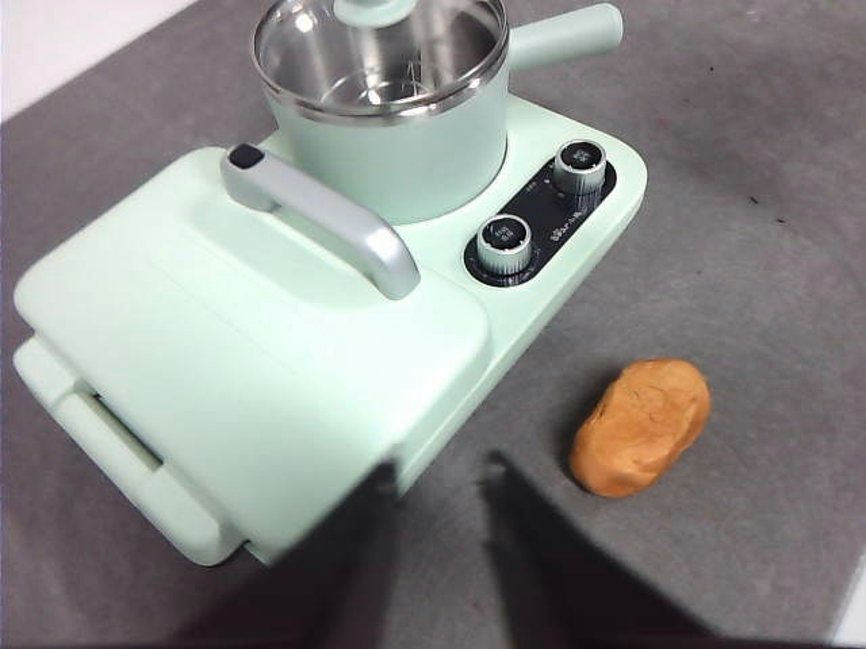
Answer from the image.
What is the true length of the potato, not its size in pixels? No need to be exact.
90 mm

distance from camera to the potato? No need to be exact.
329 mm

